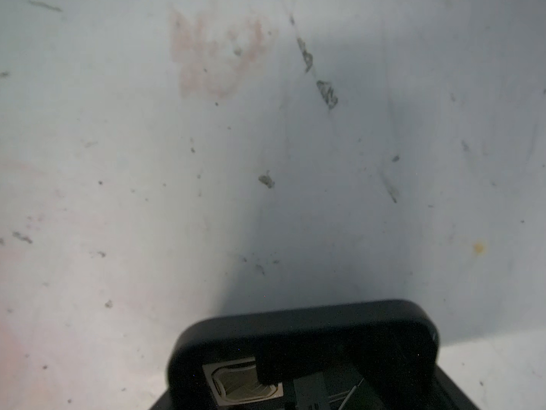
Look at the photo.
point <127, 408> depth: 0.103 m
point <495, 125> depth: 0.079 m
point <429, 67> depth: 0.078 m
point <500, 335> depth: 0.090 m
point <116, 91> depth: 0.086 m
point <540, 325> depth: 0.088 m
